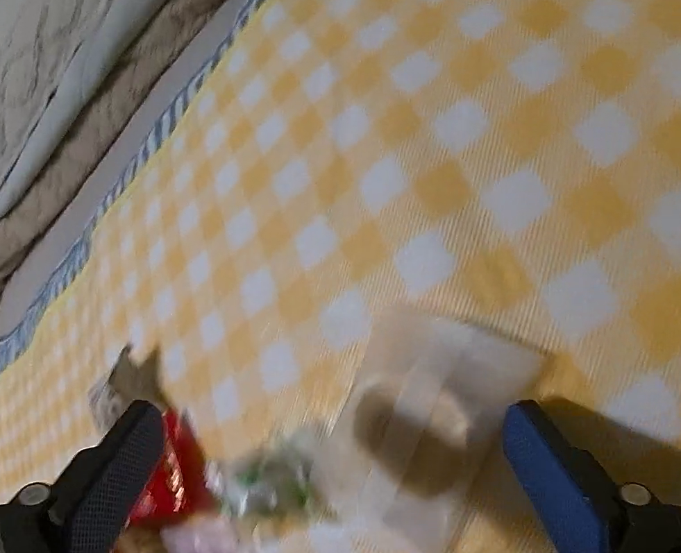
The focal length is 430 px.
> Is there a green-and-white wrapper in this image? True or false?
true
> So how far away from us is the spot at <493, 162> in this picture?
That's 0.135 metres.
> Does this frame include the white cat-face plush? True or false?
false
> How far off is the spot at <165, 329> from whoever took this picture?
I'd estimate 0.240 metres.
